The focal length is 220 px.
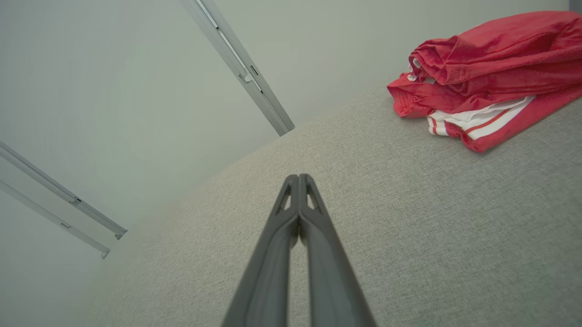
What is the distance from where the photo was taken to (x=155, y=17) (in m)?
0.649

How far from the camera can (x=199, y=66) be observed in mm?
726

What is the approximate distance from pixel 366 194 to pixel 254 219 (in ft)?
0.520

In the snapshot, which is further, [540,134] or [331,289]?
[540,134]

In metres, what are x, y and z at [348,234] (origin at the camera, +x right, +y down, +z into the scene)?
(0.058, 0.072, 0.227)

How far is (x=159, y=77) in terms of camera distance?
0.743 meters

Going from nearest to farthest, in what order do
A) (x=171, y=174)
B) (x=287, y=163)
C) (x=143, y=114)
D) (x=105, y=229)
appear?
(x=287, y=163), (x=143, y=114), (x=171, y=174), (x=105, y=229)

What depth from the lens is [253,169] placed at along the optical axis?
44.6cm

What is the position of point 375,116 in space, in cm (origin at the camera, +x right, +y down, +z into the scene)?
(13.3, -7.4, 35.2)

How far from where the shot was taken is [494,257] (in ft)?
0.509

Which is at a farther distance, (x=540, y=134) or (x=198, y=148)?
(x=198, y=148)

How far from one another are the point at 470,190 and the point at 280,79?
677 millimetres

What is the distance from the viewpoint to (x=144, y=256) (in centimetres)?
43.5

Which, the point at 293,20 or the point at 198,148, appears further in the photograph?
the point at 198,148

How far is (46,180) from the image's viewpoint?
0.969 m

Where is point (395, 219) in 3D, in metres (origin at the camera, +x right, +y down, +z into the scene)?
(0.099, 0.053, 0.212)

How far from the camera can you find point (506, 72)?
0.203 metres

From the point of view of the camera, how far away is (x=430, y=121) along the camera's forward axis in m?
0.272

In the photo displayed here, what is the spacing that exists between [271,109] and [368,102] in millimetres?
467

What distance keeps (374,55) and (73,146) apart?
3.967 feet

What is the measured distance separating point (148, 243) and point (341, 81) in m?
0.717

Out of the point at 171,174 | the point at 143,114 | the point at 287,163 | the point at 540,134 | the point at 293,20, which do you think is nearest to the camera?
the point at 540,134
